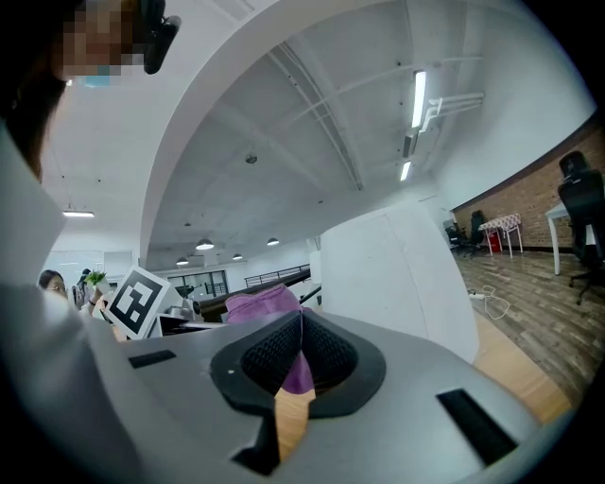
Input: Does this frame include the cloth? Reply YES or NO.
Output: YES
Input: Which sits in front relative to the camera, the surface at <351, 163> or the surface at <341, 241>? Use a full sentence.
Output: Between the surface at <351, 163> and the surface at <341, 241>, the lens is nearest to the surface at <341, 241>.
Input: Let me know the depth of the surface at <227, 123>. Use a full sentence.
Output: The estimated depth of the surface at <227, 123> from the camera is 1.9m.
